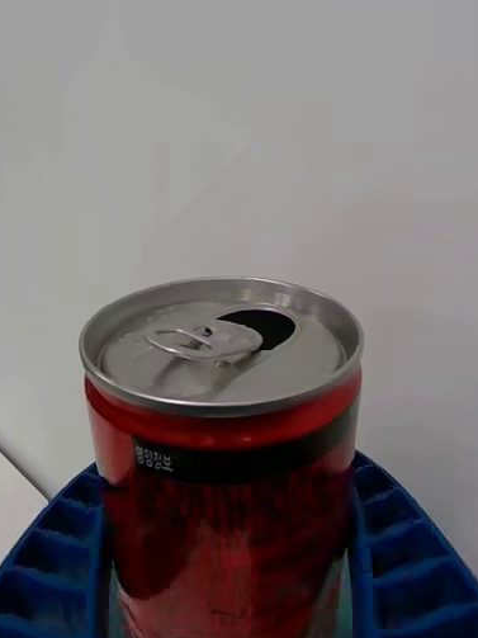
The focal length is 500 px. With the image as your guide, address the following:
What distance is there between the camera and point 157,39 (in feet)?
0.73

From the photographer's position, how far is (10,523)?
50.3 centimetres

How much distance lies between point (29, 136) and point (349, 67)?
0.23 m

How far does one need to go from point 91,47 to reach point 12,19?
84mm

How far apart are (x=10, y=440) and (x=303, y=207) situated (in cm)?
49.6

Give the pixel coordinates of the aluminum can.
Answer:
(225, 495)

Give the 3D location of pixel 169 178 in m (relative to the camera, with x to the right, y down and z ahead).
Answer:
(-0.035, -0.070, 0.247)

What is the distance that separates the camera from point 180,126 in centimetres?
23.0

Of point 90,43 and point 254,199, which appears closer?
point 254,199

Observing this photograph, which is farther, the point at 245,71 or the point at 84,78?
the point at 84,78

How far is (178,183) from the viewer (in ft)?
0.80

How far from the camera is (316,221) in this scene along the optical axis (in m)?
0.20

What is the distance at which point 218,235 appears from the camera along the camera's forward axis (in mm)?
238

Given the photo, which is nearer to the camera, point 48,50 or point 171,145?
point 171,145

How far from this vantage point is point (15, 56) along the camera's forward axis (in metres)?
0.30

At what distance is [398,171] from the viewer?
0.579ft

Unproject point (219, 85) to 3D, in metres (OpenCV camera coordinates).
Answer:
(-0.008, -0.099, 0.208)

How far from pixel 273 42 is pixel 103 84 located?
0.11m
